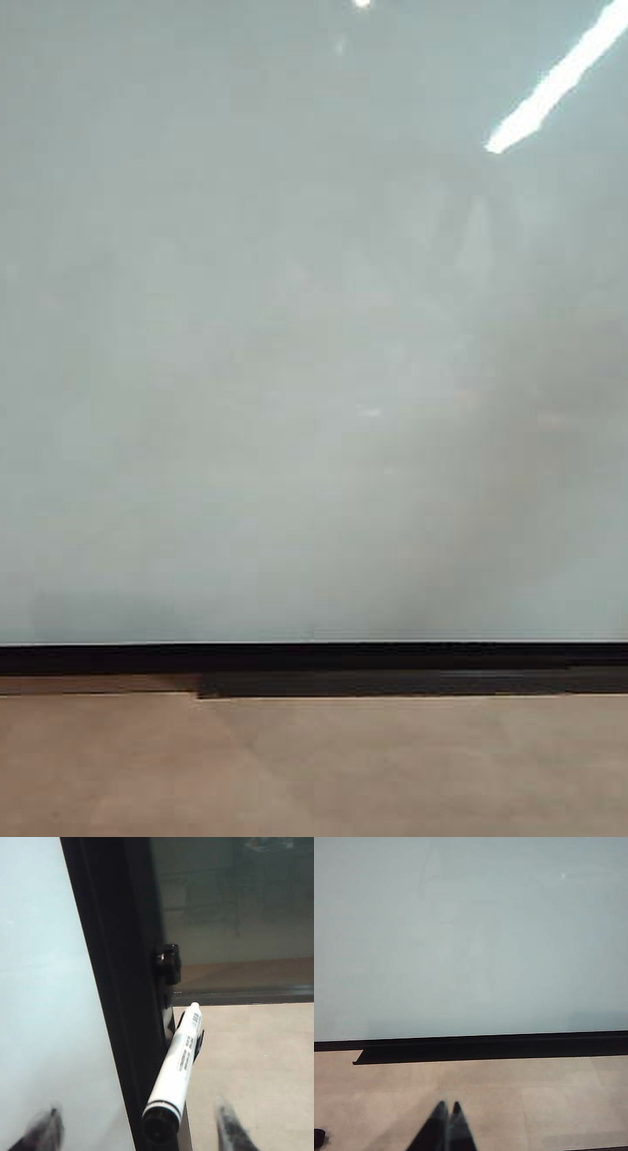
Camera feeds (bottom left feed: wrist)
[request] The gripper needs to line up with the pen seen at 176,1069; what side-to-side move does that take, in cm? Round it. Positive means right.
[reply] 1
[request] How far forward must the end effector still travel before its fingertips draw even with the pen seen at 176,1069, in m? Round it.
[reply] 0.05
